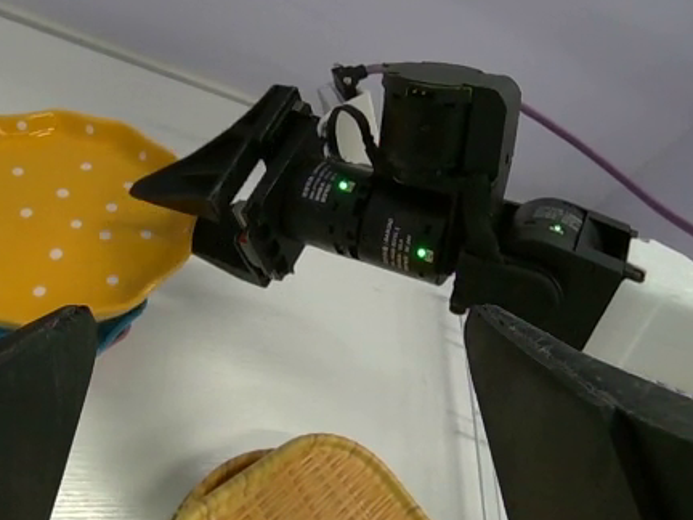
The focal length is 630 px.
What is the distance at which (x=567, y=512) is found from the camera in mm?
100

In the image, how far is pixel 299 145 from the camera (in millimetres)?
373

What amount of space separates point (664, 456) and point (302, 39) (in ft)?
2.396

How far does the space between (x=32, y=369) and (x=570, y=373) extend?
9.4 cm

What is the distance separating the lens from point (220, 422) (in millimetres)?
454

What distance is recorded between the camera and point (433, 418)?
1.922 ft

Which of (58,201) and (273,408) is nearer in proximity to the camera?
(58,201)

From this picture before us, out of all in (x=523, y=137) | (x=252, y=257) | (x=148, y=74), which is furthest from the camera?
(x=523, y=137)

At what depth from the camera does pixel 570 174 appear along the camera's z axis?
102.6 cm

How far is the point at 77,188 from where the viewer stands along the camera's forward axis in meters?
0.420

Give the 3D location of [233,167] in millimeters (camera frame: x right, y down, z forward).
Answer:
(-66, -54, 361)

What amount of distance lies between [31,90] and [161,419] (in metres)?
0.334

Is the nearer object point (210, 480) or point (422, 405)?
point (210, 480)

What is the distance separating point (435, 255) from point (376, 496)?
0.649 feet

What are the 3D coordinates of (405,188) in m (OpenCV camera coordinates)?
(0.031, -0.039, 0.346)

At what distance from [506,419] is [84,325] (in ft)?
0.309

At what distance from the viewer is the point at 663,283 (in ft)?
1.024

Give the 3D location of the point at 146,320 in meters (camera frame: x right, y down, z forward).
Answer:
(-0.153, 0.046, 0.471)

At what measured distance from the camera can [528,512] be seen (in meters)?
0.117

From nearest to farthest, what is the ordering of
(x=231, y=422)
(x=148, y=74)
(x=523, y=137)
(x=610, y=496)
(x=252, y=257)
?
1. (x=610, y=496)
2. (x=252, y=257)
3. (x=231, y=422)
4. (x=148, y=74)
5. (x=523, y=137)

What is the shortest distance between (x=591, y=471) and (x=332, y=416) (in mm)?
441

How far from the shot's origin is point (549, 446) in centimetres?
10.7

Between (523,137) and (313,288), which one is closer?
(313,288)
